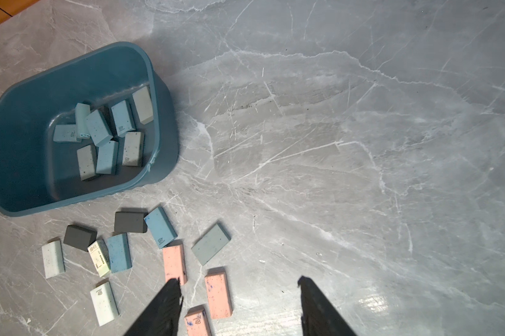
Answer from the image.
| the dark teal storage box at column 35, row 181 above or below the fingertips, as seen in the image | above |
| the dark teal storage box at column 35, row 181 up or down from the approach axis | down |
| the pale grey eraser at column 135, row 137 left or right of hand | left |
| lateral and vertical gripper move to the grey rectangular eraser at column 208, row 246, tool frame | left 4.0 cm; down 9.8 cm |
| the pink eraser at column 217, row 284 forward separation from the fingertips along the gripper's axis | 9.9 cm |
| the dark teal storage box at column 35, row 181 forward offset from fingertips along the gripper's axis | 20.1 cm |
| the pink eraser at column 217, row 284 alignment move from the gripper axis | left 2.9 cm; down 13.0 cm |
